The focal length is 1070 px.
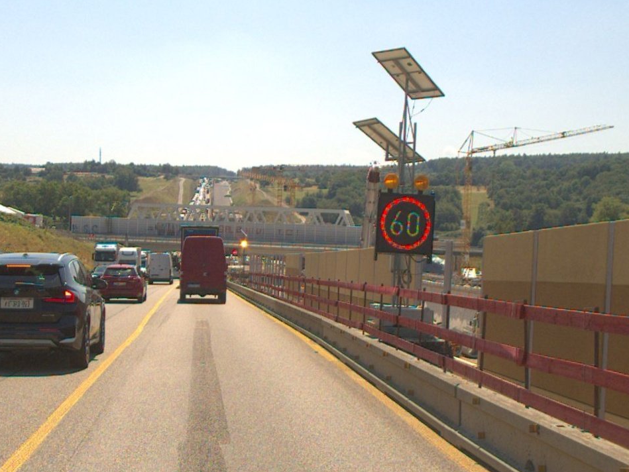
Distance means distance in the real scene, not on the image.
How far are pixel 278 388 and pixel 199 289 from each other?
30.1 metres

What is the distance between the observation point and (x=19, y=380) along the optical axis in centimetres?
1359

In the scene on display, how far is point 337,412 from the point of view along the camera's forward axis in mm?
11208

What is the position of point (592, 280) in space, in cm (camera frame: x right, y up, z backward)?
(601, -92, -2383)

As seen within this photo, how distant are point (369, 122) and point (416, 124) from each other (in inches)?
56.2

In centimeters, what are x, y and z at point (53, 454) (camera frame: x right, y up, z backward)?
(-204, -163, -819)

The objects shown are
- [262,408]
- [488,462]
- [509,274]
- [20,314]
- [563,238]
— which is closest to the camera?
[488,462]

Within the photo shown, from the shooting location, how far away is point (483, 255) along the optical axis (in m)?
32.5

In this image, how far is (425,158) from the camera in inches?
1067

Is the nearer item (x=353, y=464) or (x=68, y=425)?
(x=353, y=464)

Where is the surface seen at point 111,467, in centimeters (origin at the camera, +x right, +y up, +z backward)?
(-152, -165, -790)

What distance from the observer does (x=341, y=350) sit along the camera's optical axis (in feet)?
59.7

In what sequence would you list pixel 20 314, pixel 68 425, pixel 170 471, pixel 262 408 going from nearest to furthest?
pixel 170 471, pixel 68 425, pixel 262 408, pixel 20 314

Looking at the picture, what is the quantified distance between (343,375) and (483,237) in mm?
18287

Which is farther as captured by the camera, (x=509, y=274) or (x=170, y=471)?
(x=509, y=274)

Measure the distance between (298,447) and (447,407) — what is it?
1.93m

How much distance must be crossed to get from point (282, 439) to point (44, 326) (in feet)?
18.8

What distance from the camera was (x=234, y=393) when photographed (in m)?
12.6

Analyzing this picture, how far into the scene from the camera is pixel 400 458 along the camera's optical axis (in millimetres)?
8662

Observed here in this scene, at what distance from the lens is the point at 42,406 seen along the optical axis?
36.2 feet

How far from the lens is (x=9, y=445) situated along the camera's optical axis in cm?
863

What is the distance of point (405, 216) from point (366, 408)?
14395 millimetres
